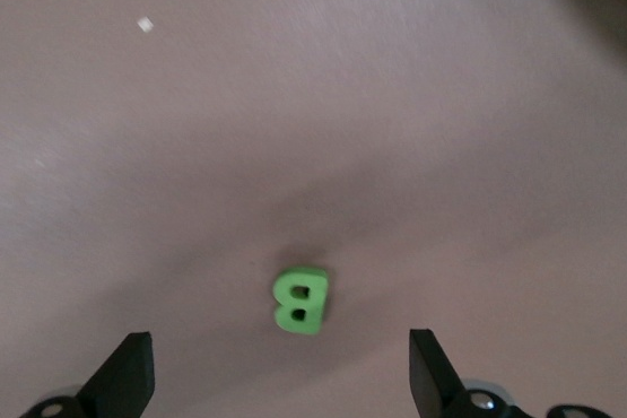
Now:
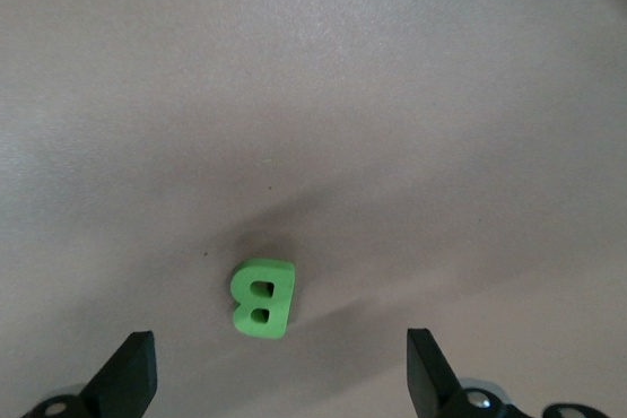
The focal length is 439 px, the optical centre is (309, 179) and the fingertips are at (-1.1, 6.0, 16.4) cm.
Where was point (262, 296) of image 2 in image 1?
[300, 298]
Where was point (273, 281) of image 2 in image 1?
[309, 286]
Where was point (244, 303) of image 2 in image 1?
[284, 303]
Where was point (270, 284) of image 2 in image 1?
[306, 288]
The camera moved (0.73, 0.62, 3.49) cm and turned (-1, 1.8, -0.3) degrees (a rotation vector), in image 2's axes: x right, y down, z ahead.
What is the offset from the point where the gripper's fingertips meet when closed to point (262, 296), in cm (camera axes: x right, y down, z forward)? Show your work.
Match in image 1: (300, 298)
Lens distortion: small
Without the rotation = (300, 298) rotated by (1, -1.8, 0.3) degrees = (286, 290)
Disparity in x = 286 - 262 = 24 px
Pixels from centre = 286 - 309 = -23 px
Depth = (focal length * move right - pixels from centre * move ahead) / disparity = (439 * 0.73 - (-23) * 3.49) / 24 = (320.47 - (-80.27)) / 24 = 400.74 / 24 = 16.7 cm
Right of the camera = (x - centre x) * depth / focal length = (262 - 309) * 16.7 / 439 = -1.8 cm
Down from the camera = (y - centre y) * depth / focal length = (296 - 179) * 16.7 / 439 = 4.5 cm
From the fingertips = (right, down, depth) - fingertips = (-1.8, 4.5, 16.7) - (-1.1, 6.0, 16.4) = (-0.7, -1.5, 0.3) cm
Would the fingertips close on that exact spot? maybe
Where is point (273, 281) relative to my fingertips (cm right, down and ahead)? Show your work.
Match in image 1: (309, 286)
Lens distortion: small
Without the rotation = (309, 286) rotated by (1, -1.8, 0.3) degrees = (295, 278)
Disparity in x = 295 - 273 = 22 px
Pixels from centre = 295 - 309 = -14 px
Depth = (focal length * move right - pixels from centre * move ahead) / disparity = (439 * 0.73 - (-14) * 3.49) / 22 = (320.47 - (-48.86)) / 22 = 369.33 / 22 = 16.8 cm
Right of the camera = (x - centre x) * depth / focal length = (273 - 309) * 16.8 / 439 = -1.4 cm
Down from the camera = (y - centre y) * depth / focal length = (281 - 179) * 16.8 / 439 = 3.9 cm
From the fingertips = (right, down, depth) - fingertips = (-1.4, 3.9, 16.8) - (-1.1, 6.0, 16.4) = (-0.3, -2.1, 0.4) cm
Would the fingertips close on that exact spot? no
